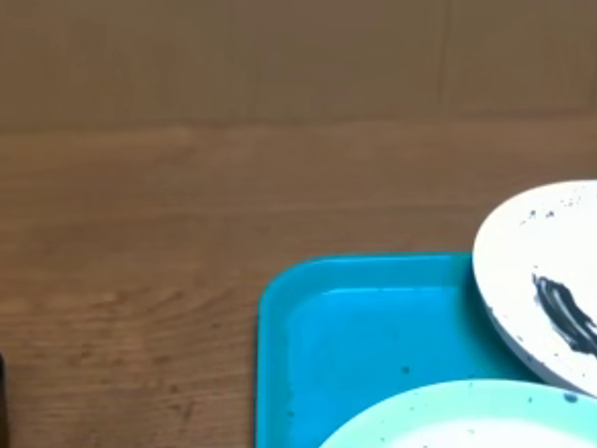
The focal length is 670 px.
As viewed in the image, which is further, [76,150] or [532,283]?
[76,150]

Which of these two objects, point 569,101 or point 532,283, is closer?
point 532,283

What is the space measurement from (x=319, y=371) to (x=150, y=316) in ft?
0.352

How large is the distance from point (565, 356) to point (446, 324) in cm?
6.4

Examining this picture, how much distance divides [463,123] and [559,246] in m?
0.233

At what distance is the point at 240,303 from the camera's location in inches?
15.35

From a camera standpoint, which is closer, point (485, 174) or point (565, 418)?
point (565, 418)

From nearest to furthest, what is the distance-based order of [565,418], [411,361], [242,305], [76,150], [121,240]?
[565,418], [411,361], [242,305], [121,240], [76,150]

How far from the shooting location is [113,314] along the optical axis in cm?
38.3

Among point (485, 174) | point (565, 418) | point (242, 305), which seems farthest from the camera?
point (485, 174)

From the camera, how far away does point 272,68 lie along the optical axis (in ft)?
1.946

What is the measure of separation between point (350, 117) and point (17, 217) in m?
0.305

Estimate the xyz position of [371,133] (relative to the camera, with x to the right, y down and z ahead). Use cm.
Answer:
(6.4, -8.0, 59.4)

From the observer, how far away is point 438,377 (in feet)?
1.096

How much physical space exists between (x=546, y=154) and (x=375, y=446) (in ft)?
1.169

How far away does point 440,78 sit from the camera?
605mm

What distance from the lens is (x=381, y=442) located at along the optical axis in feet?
0.919

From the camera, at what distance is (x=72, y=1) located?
1.816 feet

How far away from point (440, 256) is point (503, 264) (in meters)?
0.039

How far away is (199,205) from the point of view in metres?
0.490

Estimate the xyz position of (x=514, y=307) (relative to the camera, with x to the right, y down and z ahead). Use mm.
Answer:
(112, 44, 350)

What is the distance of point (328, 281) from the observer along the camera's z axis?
393mm

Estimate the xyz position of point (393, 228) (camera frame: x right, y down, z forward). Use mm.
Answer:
(65, 3, 459)
